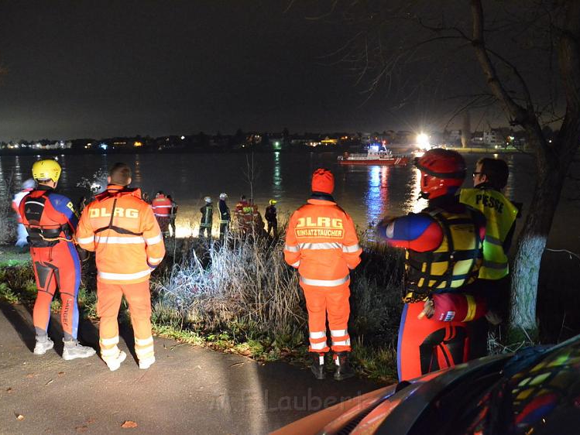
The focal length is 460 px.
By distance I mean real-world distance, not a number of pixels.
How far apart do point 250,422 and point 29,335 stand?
3.07 meters

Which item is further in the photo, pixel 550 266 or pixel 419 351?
pixel 550 266

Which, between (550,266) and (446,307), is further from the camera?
(550,266)

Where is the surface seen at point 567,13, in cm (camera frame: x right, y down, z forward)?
(288, -211, 481)

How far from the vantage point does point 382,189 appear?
115 feet

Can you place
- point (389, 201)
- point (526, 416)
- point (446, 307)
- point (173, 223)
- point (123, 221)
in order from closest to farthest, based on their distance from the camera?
point (526, 416) < point (446, 307) < point (123, 221) < point (173, 223) < point (389, 201)

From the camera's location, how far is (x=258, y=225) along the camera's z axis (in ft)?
43.0

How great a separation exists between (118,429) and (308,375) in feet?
5.44

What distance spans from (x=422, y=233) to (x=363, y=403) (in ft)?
3.45

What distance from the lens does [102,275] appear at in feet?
13.2

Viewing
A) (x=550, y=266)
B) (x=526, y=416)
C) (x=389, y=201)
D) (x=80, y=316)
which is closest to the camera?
(x=526, y=416)

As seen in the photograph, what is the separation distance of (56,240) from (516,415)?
411cm

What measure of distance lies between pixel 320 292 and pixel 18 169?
75971 mm

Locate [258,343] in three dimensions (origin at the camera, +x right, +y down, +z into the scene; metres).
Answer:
(-0.33, 1.30, 4.80)

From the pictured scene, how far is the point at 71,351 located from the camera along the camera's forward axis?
4421mm

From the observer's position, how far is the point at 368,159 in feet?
217

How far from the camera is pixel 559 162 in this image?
16.2ft

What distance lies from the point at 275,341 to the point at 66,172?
6695 centimetres

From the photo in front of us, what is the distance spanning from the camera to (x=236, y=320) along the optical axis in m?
5.37

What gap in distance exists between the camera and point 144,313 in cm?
410

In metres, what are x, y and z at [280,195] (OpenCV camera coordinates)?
(-0.64, -1.52, 31.97)

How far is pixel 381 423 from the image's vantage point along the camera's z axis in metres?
1.84

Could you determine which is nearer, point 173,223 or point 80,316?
point 80,316
